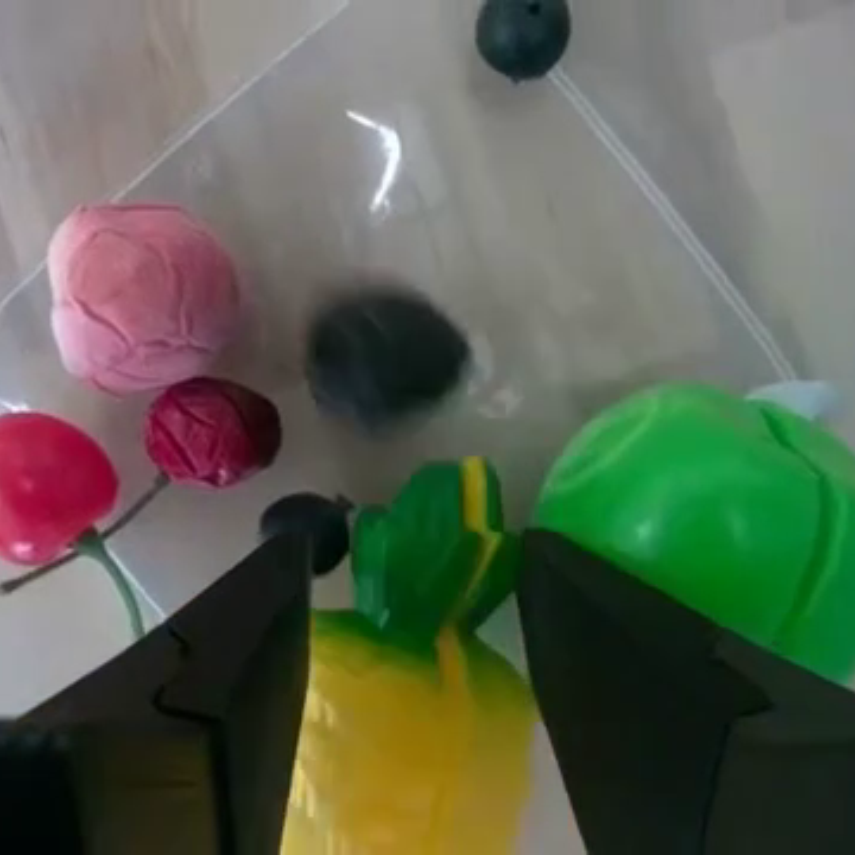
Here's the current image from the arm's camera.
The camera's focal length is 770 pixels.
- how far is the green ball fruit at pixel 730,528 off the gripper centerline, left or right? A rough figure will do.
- Right: 4cm
